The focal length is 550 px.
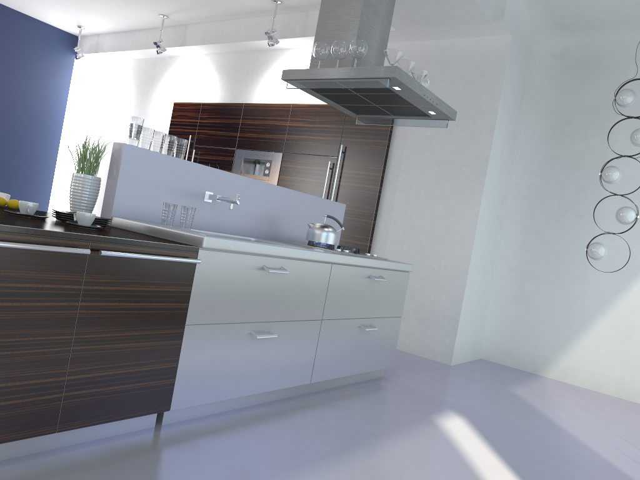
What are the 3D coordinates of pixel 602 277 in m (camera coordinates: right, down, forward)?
(2.76, 0.37, 5.40)

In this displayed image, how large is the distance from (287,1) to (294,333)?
172 inches

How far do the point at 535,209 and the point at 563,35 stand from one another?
182cm

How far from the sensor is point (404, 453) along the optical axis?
279 centimetres

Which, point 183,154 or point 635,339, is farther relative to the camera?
point 635,339

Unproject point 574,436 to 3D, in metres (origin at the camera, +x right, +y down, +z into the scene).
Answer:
(1.67, 1.29, 3.65)

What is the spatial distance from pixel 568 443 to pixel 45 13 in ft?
28.5

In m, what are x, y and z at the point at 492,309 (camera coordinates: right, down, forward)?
(1.86, 0.75, 5.99)

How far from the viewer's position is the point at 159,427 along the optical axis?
256 cm

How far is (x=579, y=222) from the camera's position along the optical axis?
557cm

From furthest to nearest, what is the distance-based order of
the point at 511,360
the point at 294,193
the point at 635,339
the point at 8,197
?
1. the point at 8,197
2. the point at 511,360
3. the point at 635,339
4. the point at 294,193

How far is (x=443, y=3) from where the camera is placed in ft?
16.0

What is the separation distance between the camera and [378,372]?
4.27 m

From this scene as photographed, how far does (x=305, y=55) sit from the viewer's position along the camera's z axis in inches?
264

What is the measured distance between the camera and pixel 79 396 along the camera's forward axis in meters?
2.15

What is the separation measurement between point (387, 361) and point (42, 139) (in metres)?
7.29

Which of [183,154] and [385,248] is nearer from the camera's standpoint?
[183,154]

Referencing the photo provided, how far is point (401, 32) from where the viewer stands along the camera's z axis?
5685mm

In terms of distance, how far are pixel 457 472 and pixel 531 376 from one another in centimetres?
318

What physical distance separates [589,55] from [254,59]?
394 cm

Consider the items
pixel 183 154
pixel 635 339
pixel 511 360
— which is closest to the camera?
pixel 183 154

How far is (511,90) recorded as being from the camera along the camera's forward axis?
5.49m

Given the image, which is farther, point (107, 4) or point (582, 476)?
point (107, 4)
